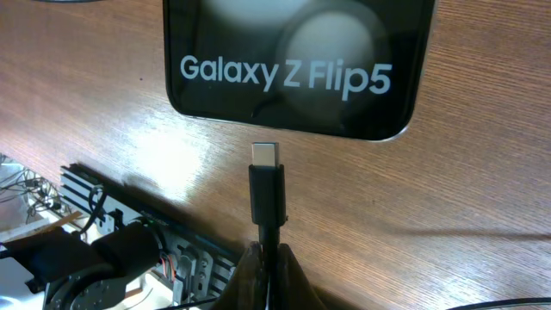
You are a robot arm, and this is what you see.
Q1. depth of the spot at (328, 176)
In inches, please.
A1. 10.8

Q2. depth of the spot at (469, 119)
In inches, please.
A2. 8.6

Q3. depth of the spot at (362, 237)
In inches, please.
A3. 10.7

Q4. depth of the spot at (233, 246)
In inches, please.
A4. 13.5

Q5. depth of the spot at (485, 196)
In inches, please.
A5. 8.8

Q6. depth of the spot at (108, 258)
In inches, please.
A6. 11.6

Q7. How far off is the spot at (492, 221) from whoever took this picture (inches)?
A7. 8.8

